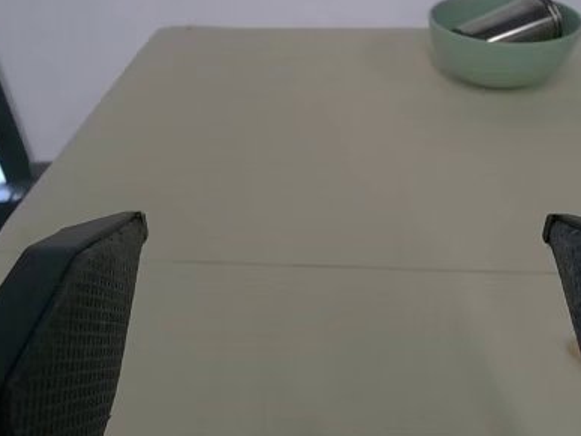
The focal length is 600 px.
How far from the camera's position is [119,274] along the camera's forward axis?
91 millimetres

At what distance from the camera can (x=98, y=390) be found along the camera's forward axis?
81 millimetres

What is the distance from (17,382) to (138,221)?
0.141 ft

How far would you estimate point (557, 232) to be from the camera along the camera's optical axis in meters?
0.101

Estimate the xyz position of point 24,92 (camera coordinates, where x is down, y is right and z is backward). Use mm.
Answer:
(-210, -444, -979)

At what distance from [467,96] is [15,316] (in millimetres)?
506

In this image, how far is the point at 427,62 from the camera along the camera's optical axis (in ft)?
1.896

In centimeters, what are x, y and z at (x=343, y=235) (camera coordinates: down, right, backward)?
(1.0, 3.2, -36.9)

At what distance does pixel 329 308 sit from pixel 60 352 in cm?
25.4

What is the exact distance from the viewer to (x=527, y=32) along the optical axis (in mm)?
506

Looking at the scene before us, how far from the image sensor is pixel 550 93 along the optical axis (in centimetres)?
51.4

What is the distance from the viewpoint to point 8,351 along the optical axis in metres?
0.062

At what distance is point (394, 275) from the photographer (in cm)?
33.7

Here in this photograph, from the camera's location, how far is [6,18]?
2.938ft

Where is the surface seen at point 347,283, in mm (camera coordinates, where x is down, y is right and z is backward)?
(36, 32, -334)
